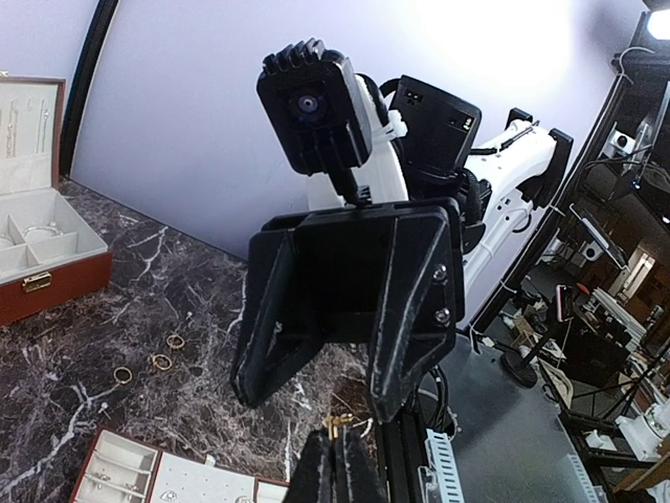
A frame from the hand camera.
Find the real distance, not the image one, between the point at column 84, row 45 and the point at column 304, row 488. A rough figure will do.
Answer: A straight line from the point at column 84, row 45 to the point at column 304, row 488 would be 81 centimeters long.
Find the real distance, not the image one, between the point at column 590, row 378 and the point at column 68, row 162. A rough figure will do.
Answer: A straight line from the point at column 590, row 378 to the point at column 68, row 162 would be 403 centimeters long.
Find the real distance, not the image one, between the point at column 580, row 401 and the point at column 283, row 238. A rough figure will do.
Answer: A straight line from the point at column 580, row 401 to the point at column 283, row 238 would be 334 centimeters long.
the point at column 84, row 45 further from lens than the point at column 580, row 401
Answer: no
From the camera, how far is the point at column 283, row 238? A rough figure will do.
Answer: Relative to the camera, the point at column 283, row 238 sits at a depth of 16 centimeters.
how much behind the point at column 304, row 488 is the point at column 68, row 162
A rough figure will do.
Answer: The distance from the camera to the point at column 68, row 162 minus the distance to the point at column 304, row 488 comes out to 58 centimeters.
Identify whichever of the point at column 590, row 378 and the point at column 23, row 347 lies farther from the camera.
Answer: For the point at column 590, row 378 versus the point at column 23, row 347, the deeper object is the point at column 590, row 378.
